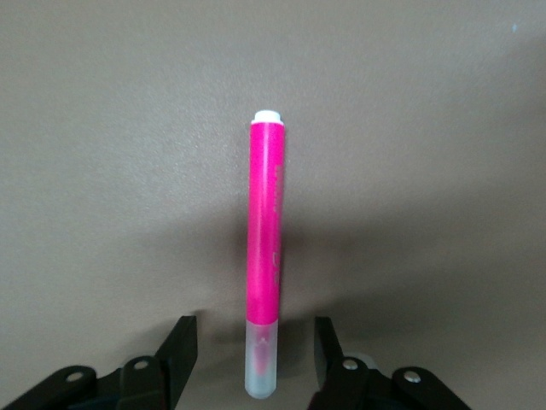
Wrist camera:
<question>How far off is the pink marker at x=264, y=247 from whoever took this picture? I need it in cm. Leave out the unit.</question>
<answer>14.4</answer>
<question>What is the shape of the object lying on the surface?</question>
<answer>It is a long, thin cylinder.</answer>
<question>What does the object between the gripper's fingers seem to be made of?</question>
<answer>Plastic</answer>
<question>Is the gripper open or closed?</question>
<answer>The gripper is open.</answer>
